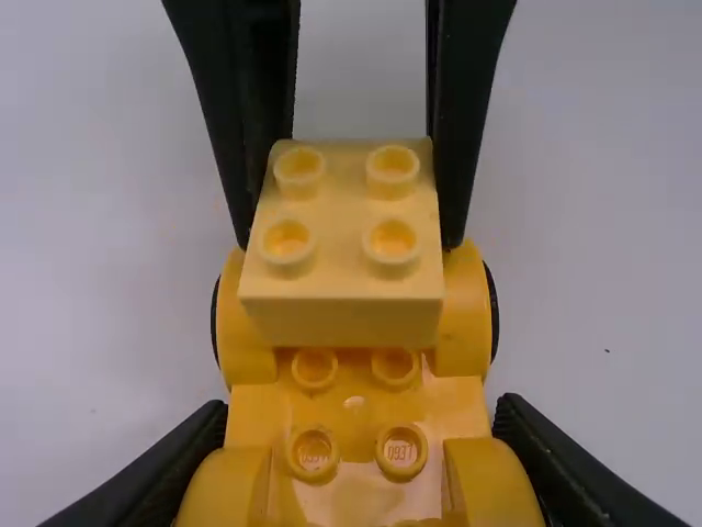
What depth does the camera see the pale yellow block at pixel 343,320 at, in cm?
about 7.1 cm

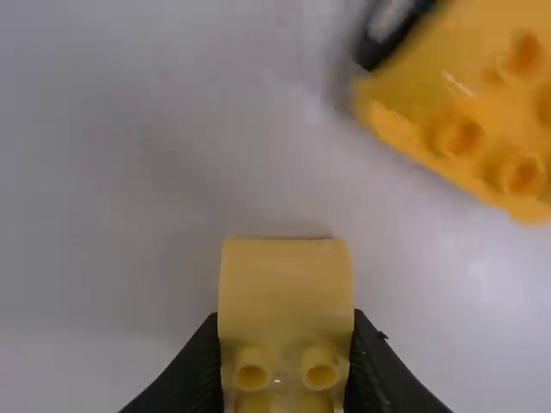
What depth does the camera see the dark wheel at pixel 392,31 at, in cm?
about 6.2 cm

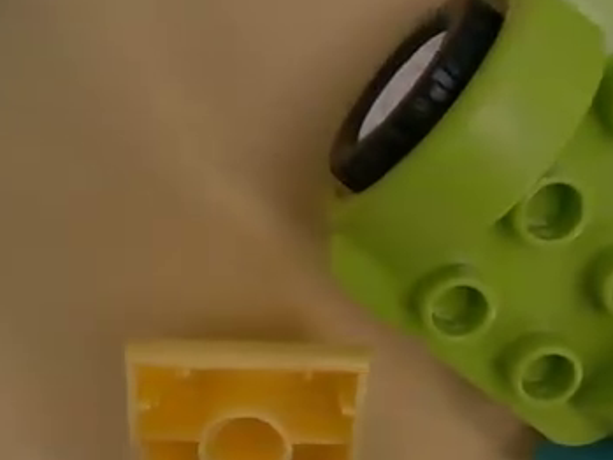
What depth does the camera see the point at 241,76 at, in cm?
about 10.0 cm

